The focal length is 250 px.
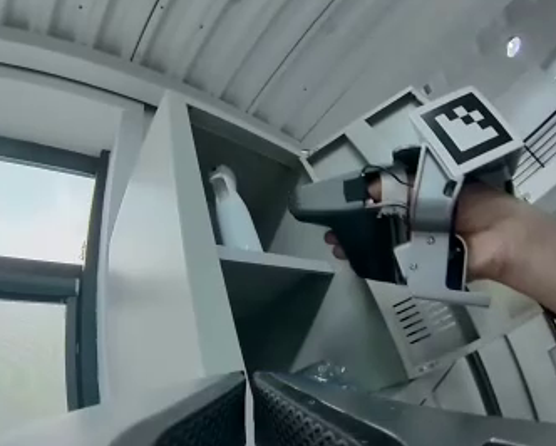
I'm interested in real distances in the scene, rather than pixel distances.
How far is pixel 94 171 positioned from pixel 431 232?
1.353m

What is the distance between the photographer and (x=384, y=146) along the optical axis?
434 mm

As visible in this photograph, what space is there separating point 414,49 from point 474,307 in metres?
1.836

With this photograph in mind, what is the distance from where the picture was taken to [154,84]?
108.1 centimetres

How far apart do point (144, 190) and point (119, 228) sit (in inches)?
7.55

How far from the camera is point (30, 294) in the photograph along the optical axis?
561mm

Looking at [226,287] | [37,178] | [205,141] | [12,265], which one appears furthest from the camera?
[37,178]

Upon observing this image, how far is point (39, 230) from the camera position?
28.69 inches

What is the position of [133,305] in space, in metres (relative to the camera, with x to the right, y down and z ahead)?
(-0.182, 0.102, 0.275)

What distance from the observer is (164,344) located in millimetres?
175

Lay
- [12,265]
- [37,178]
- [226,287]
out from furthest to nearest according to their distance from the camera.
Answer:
[37,178] > [12,265] > [226,287]

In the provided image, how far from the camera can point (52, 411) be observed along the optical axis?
443mm

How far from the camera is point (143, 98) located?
109.1 cm

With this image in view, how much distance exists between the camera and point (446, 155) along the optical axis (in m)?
0.160

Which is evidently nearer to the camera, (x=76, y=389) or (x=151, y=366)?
(x=151, y=366)

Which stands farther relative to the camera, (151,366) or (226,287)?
(226,287)

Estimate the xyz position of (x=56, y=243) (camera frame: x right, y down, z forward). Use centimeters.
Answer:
(-83.2, 5.8, 74.6)

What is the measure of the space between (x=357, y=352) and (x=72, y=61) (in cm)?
142.1

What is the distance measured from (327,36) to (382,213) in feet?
5.330

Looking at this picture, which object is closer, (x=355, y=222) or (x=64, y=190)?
(x=355, y=222)

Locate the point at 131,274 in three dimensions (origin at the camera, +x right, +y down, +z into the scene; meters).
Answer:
(-0.198, 0.066, 0.303)

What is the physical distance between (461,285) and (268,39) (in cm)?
157.5

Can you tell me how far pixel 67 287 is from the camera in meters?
0.631
